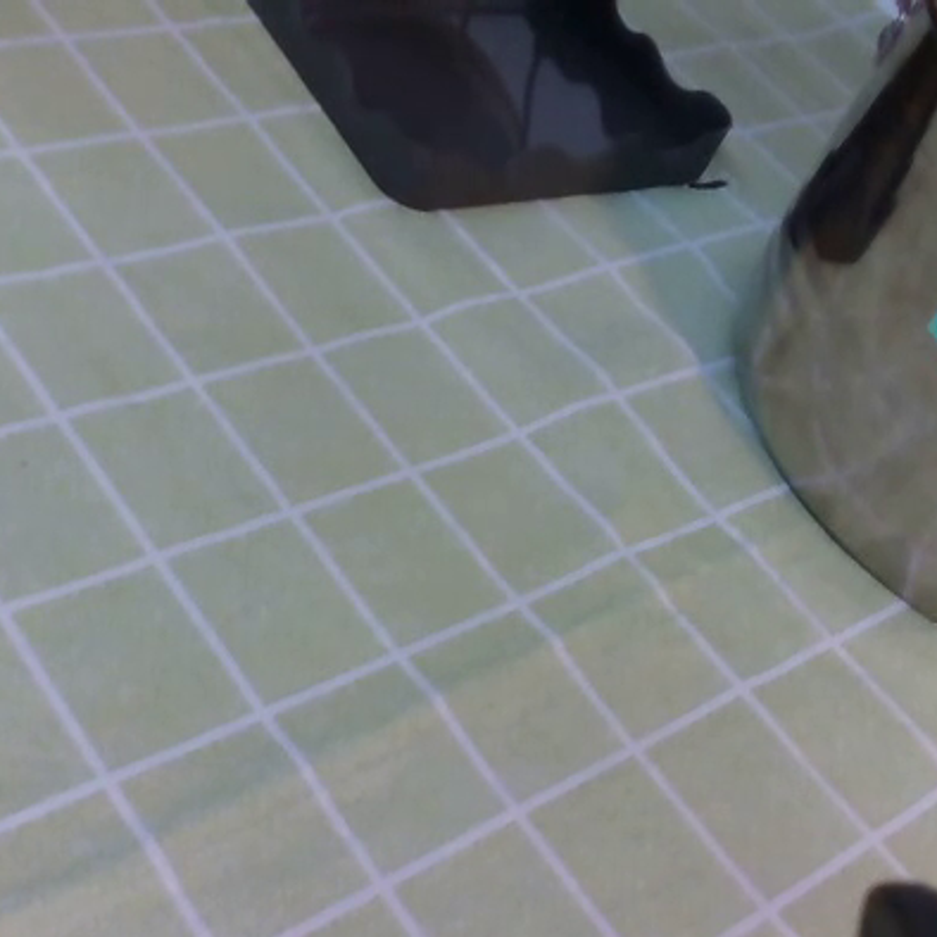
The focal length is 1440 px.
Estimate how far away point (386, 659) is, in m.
0.341
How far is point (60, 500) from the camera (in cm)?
34.0
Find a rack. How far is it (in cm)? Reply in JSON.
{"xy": [491, 96], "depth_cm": 49.7}
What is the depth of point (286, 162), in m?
0.442
